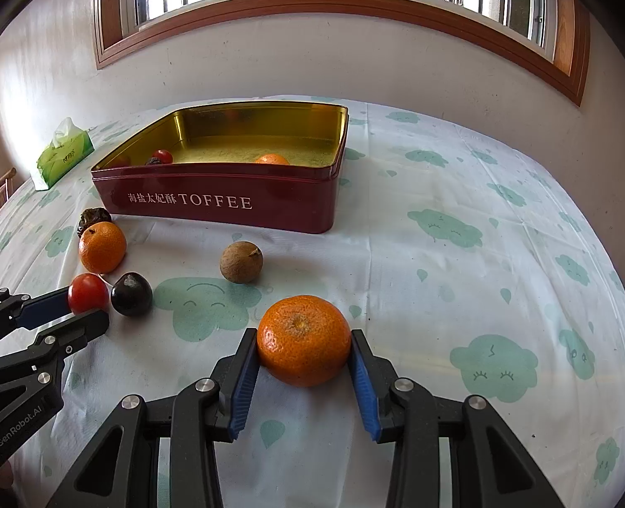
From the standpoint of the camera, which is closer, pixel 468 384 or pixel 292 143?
pixel 468 384

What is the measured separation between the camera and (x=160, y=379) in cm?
10.5

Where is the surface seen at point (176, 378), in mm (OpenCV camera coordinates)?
(-70, 63, 107)

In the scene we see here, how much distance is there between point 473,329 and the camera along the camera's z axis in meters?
0.132

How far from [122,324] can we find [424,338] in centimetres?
18.2

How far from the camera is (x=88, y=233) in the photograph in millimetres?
136

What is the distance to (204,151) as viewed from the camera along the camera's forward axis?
28.4cm

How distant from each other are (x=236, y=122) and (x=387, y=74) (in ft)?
1.388

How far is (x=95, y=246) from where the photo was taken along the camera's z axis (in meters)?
0.133

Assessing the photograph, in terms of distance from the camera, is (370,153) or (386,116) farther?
(386,116)

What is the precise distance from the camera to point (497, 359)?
11.7 centimetres

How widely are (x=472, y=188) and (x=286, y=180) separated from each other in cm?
22.6

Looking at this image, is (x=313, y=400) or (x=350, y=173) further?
(x=350, y=173)

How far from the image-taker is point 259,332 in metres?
0.105

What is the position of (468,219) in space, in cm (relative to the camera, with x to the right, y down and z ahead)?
(14.6, -3.4, 20.8)

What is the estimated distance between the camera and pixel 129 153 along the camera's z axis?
0.223 m

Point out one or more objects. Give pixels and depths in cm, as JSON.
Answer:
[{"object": "cloud-print cloth", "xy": [471, 247], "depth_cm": 18.2}]

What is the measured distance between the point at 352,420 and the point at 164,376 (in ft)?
0.321
